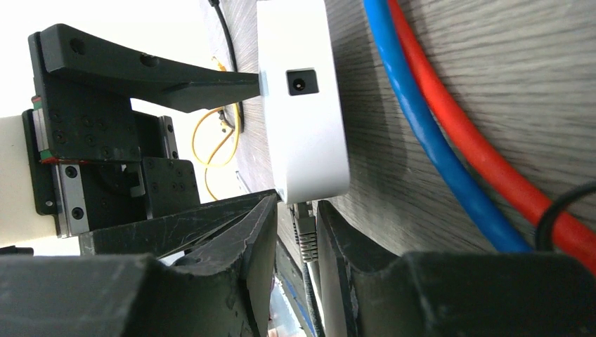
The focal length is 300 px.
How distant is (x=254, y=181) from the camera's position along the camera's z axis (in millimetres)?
519

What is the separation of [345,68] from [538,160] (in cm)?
8.4

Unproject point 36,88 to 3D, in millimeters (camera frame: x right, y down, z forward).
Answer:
(-120, -37, 137)

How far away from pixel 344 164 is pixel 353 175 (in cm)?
5.1

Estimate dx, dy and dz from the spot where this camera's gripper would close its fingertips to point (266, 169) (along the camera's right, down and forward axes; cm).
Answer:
(-4.0, -1.7, 23.8)

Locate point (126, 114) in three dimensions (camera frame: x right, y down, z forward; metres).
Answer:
(-0.100, -0.032, 0.174)

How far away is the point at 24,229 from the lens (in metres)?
0.133

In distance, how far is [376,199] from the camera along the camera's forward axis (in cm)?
13.5

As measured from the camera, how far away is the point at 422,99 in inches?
3.26

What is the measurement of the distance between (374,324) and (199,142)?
801mm

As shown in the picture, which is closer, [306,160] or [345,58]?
[306,160]

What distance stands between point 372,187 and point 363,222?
26 mm

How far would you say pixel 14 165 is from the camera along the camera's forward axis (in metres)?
0.134

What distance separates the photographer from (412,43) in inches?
3.35

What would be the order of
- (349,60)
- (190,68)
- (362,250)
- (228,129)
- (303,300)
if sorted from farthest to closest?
1. (228,129)
2. (303,300)
3. (190,68)
4. (349,60)
5. (362,250)

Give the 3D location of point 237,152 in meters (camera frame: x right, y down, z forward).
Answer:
(-0.139, -0.038, 0.677)

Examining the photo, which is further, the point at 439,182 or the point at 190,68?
the point at 190,68

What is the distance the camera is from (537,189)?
64mm

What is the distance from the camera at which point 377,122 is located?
11.9 centimetres

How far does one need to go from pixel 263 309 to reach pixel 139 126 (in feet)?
0.517

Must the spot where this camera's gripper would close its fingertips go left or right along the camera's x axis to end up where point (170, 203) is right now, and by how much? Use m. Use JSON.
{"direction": "left", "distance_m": 0.079}

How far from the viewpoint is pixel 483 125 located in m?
0.074

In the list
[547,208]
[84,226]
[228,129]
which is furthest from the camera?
[228,129]

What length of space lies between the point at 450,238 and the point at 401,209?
25 mm

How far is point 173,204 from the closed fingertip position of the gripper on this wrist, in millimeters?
90

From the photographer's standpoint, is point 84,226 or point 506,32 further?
point 84,226

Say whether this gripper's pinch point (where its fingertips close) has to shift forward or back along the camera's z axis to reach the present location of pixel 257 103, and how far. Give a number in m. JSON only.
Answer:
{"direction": "forward", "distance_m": 0.183}
